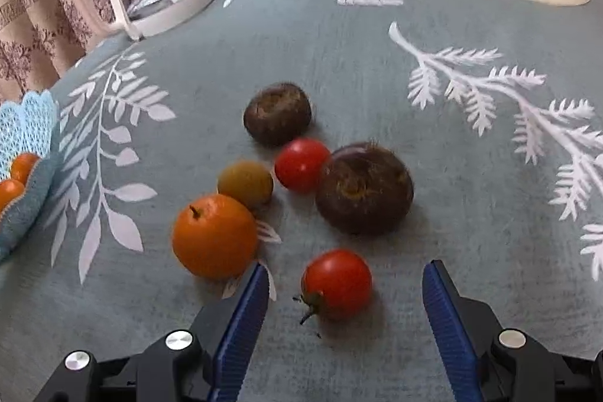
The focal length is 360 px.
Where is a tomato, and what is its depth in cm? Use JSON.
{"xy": [337, 283], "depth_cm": 13.2}
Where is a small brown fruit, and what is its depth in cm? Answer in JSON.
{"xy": [246, 182], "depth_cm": 17.8}
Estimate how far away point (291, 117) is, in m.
0.210
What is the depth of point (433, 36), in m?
0.266
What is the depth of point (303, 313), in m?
0.147
